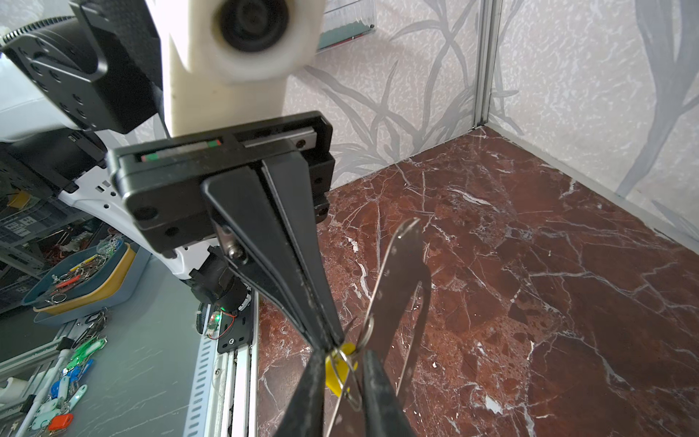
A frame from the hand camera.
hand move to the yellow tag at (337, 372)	left: 0 centimeters; down: 1 centimeter; forward: 0 centimeters
